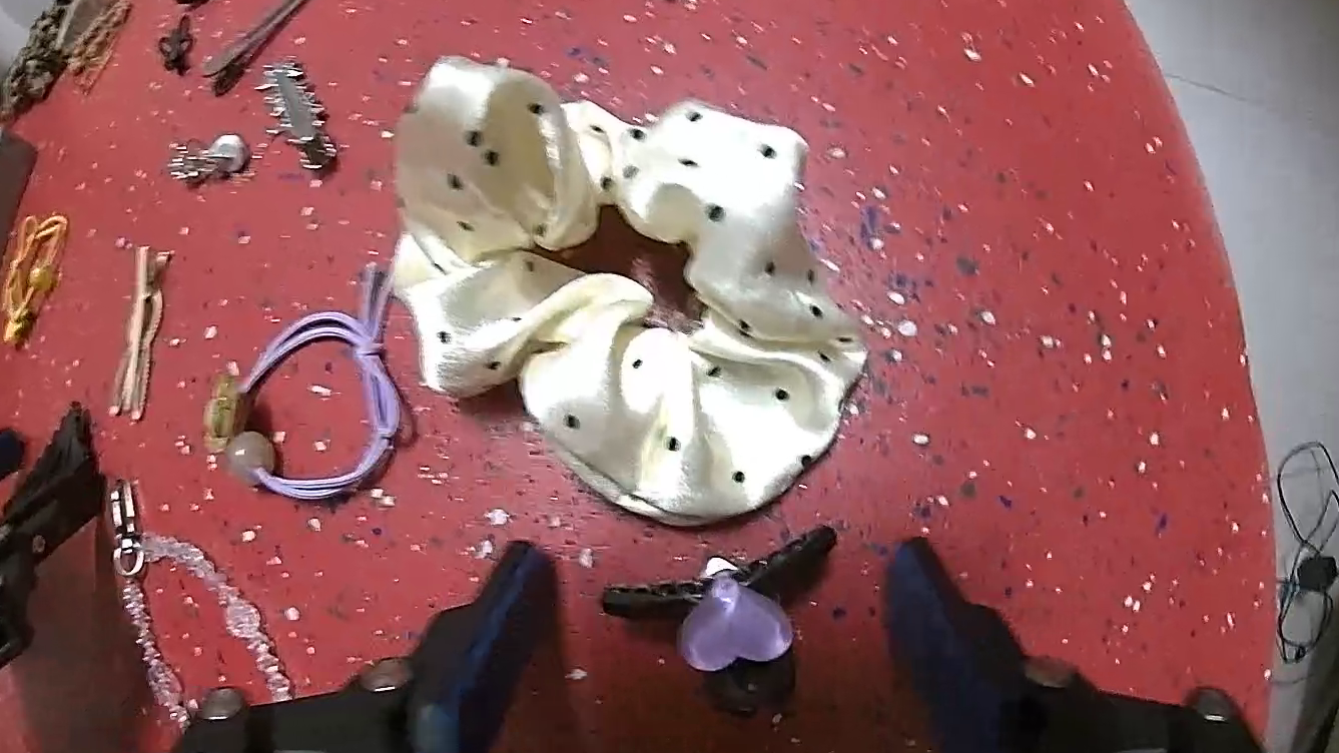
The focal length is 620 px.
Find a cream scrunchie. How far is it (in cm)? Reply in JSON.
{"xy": [694, 427], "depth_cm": 10.8}
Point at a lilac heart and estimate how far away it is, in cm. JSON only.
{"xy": [733, 621], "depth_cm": 9.7}
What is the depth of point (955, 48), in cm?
14.9
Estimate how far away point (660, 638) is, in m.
0.12
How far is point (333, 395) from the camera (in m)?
0.13
